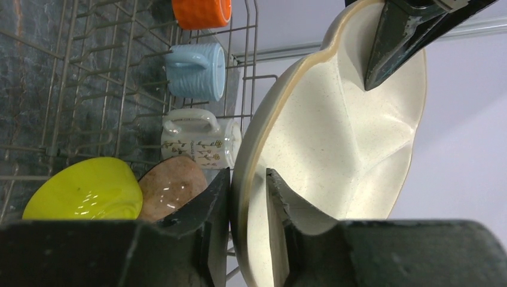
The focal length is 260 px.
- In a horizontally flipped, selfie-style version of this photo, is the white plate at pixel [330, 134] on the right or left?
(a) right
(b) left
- b
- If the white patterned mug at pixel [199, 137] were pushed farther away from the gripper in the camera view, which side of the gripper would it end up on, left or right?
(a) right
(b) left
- b
